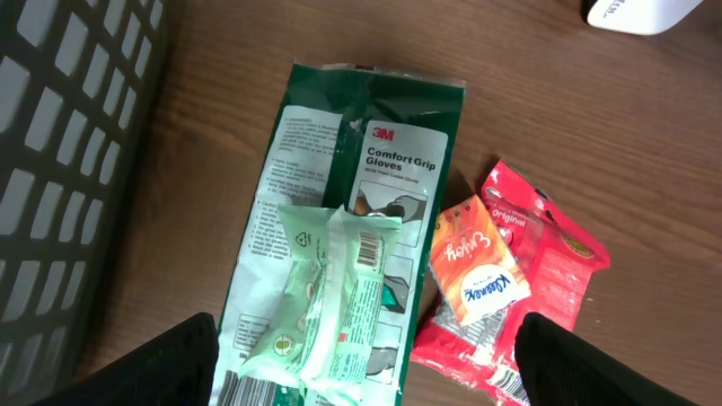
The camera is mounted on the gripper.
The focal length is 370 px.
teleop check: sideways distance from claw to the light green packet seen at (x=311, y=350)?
Left 30 mm

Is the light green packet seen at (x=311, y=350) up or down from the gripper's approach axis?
Down

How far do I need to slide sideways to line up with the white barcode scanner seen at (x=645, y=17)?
Right 259 mm

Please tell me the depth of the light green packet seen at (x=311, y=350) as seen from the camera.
216 mm

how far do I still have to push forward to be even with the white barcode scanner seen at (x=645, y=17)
304 mm

